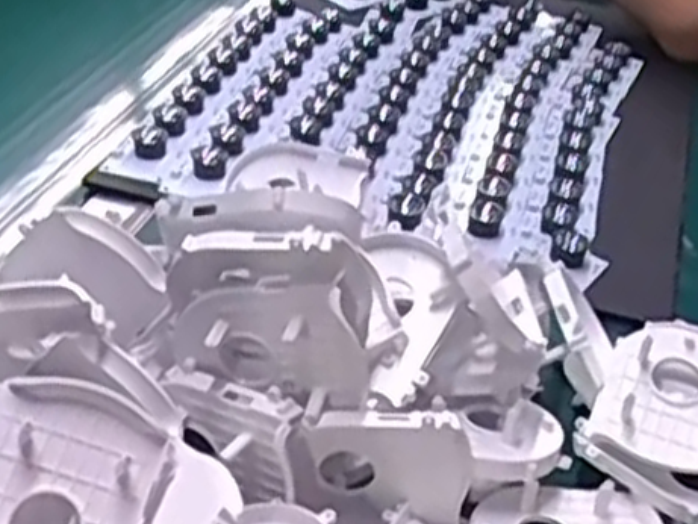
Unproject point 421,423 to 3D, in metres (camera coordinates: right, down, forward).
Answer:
(0.029, 0.064, 0.440)

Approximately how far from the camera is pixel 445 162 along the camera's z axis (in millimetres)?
725

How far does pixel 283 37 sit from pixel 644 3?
0.316 metres

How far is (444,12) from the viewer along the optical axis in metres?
0.913

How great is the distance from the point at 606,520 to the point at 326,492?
4.87 inches

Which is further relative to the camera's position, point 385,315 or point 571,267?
point 571,267

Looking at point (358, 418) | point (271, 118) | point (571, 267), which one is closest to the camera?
point (358, 418)

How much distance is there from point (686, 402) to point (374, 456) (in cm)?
15.9

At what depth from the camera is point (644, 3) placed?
0.931m

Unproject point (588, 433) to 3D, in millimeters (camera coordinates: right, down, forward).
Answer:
(108, 77, 502)

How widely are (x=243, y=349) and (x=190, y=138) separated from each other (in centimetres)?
27.6

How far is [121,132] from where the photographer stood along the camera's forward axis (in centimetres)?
70.1

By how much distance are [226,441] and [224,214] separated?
9.3 cm

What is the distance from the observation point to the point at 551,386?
1.842 ft

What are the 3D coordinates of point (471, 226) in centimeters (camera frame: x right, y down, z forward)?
(7.3, -2.1, 66.1)

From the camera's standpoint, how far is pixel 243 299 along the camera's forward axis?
1.454 feet

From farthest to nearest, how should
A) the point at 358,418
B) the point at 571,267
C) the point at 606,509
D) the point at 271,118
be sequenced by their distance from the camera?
the point at 271,118, the point at 571,267, the point at 606,509, the point at 358,418

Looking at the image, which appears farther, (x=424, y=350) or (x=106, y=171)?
(x=106, y=171)

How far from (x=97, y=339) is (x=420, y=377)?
0.132 meters

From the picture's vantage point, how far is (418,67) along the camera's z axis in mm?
821

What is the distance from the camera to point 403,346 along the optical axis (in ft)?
1.578

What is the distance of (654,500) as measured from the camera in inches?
19.10
